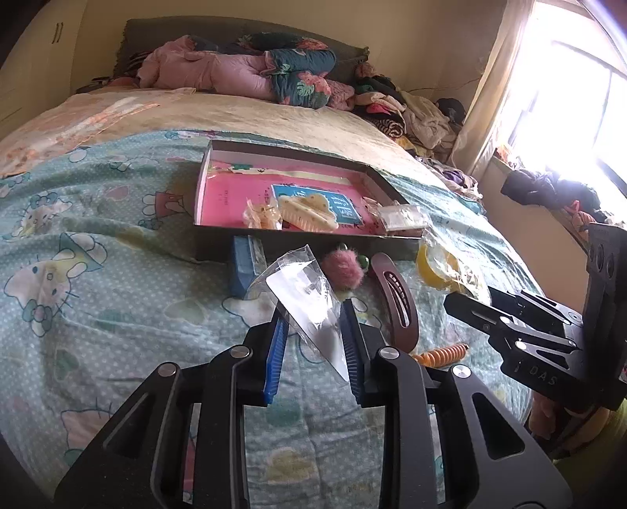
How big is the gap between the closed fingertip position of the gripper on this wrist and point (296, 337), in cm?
5.2

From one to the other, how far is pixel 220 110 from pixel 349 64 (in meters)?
1.576

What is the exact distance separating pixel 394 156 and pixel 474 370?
0.793m

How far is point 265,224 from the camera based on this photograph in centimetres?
22.7

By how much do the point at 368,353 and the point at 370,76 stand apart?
2.159 metres

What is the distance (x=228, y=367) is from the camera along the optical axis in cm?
6.9

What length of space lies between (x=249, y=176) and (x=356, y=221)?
0.170 meters

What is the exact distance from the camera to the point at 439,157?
1.678m

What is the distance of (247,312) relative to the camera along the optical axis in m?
0.173

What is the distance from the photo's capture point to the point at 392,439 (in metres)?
0.045

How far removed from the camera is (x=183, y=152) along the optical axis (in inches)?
13.51

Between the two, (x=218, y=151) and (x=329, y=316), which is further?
(x=218, y=151)

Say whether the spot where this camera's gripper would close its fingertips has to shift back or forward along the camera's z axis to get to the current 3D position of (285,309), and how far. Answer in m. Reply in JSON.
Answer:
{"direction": "back", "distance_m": 0.025}

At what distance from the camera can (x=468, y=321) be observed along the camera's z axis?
0.135 metres

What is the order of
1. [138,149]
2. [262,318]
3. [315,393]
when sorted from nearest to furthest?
1. [315,393]
2. [262,318]
3. [138,149]

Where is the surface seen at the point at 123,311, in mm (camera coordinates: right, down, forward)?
(-138, 45, 131)

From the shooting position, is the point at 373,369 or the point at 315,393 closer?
the point at 373,369

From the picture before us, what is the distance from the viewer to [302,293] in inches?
4.57

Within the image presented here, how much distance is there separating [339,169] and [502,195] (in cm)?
169.9

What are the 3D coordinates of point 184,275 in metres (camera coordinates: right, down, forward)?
(-0.105, 0.022, 0.178)

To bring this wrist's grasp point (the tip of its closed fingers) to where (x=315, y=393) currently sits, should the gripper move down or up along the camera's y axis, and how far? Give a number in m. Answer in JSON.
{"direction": "down", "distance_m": 0.063}

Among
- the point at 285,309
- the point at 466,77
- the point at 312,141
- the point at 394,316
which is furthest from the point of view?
the point at 466,77

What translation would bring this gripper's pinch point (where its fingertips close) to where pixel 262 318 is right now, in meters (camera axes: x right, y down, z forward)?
(-0.037, 0.017, 0.042)

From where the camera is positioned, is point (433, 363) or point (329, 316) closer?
point (329, 316)

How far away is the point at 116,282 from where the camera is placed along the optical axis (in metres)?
0.144

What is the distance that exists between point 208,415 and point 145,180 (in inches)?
12.14

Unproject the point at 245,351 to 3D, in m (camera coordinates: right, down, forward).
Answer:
(-0.024, 0.036, 0.077)
